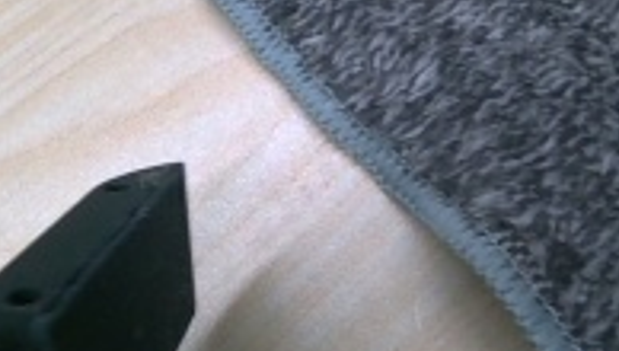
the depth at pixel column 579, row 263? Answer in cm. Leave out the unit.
10.0
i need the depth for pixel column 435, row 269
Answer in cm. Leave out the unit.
10.9
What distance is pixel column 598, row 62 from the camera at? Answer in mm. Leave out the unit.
114
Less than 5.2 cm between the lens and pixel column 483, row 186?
Nope
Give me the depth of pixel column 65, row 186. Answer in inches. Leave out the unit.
5.0
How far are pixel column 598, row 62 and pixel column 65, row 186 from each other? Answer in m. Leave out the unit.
0.096
